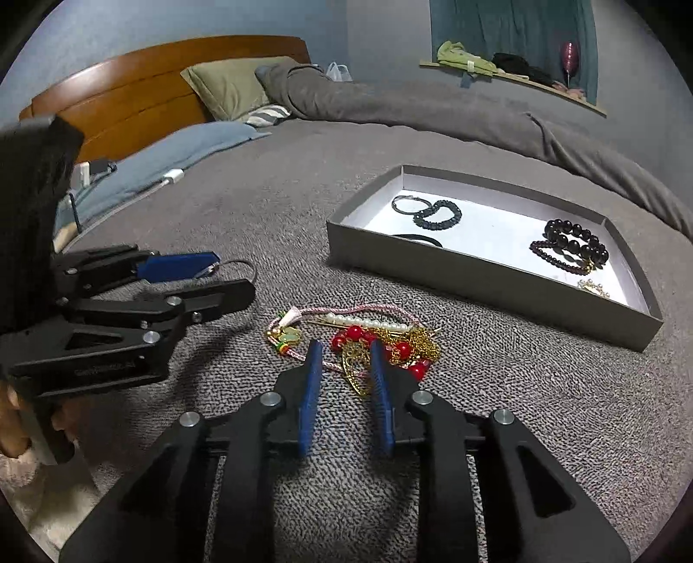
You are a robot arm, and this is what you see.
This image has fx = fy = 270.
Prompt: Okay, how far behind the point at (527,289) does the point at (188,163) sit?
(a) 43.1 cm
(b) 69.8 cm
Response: a

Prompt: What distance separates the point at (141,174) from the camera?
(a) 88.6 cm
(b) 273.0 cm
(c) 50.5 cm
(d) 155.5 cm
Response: c

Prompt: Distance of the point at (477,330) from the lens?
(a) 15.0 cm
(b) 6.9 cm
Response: a

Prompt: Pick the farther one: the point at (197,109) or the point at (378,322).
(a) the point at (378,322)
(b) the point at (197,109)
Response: b

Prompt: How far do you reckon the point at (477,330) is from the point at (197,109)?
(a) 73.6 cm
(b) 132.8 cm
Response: b

